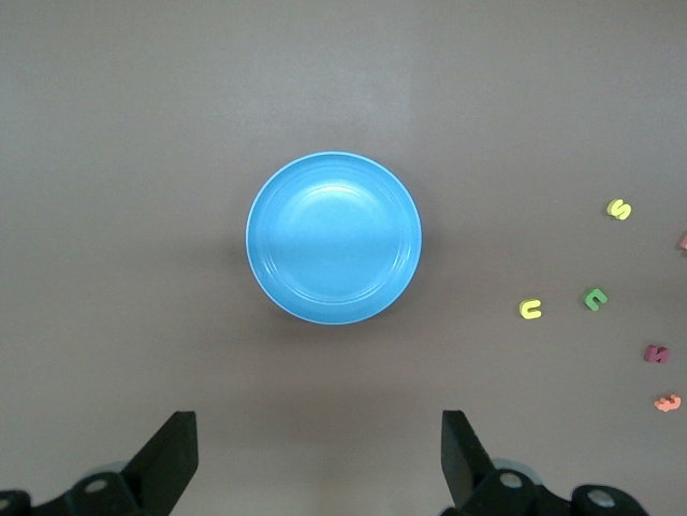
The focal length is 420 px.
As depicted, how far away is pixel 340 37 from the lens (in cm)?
44.1

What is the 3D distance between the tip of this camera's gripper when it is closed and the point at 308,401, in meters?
0.389

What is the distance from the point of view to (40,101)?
0.439m

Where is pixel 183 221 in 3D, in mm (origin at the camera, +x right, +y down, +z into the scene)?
(-188, -47, 475)

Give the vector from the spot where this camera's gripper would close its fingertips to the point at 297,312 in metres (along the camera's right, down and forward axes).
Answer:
(-0.047, -0.005, 0.321)

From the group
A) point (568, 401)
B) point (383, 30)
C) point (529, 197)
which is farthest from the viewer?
point (568, 401)

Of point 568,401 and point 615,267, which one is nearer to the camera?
point 615,267

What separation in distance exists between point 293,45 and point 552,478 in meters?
0.652

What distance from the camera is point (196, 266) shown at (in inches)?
19.18

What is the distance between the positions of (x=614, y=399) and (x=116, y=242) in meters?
0.666

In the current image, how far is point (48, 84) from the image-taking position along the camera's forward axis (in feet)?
1.429

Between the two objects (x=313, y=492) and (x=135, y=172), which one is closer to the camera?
(x=135, y=172)

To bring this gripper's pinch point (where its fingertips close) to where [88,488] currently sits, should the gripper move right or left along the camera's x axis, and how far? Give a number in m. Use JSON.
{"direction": "left", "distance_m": 0.053}

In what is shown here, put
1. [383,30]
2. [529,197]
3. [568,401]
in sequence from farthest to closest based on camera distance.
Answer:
[568,401]
[529,197]
[383,30]

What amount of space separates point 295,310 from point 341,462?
0.231m

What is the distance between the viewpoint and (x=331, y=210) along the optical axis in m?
0.475

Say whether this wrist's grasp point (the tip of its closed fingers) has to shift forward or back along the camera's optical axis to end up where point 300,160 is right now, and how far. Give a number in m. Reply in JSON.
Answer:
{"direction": "forward", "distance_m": 0.281}

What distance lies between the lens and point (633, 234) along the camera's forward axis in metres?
0.507

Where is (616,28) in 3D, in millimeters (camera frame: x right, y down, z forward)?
(296, -256, 452)

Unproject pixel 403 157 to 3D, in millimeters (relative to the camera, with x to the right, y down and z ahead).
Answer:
(64, -119, 472)

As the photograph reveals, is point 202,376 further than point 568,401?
No

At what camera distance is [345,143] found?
0.465 metres

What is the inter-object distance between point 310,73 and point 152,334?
0.356 meters

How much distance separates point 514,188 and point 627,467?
1.430 feet

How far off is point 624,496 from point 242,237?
0.438 m

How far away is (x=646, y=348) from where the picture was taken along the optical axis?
544 mm

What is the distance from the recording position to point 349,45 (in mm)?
443
